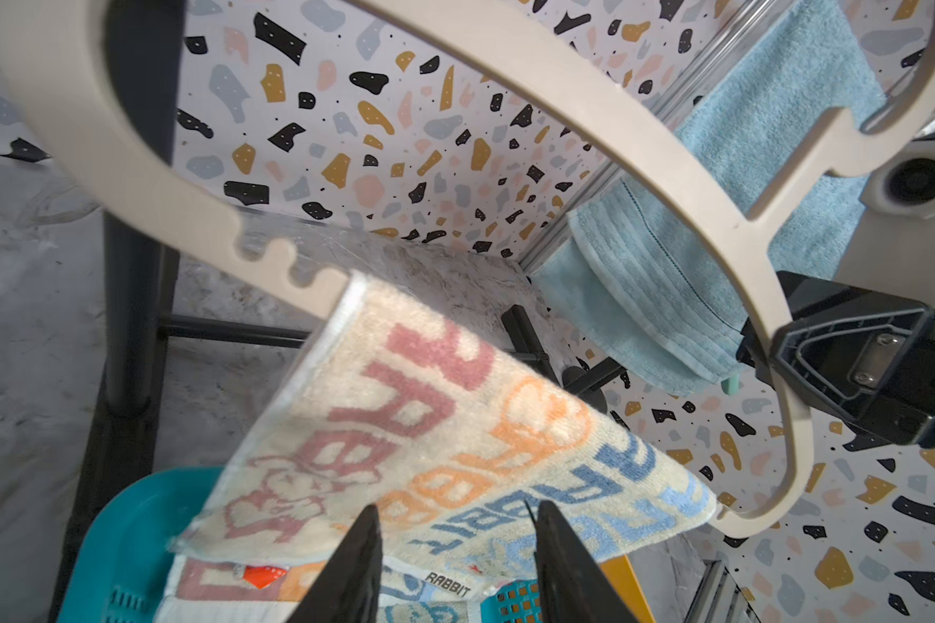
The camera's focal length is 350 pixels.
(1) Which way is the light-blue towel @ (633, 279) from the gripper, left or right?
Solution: The light-blue towel @ (633, 279)? right.
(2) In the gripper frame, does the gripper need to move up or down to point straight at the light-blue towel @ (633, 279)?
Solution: It's down.
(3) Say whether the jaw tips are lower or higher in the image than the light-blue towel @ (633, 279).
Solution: In the image, the jaw tips appear lower than the light-blue towel @ (633, 279).
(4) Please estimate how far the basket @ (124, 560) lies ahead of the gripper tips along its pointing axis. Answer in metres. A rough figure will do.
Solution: 0.04 m more.
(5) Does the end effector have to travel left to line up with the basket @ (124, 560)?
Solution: yes
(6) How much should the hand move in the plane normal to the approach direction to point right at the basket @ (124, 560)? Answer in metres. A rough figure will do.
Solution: Move the gripper 0.17 m left and 0.09 m down.
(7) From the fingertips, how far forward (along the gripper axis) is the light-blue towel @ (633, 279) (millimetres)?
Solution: 342 mm forward.
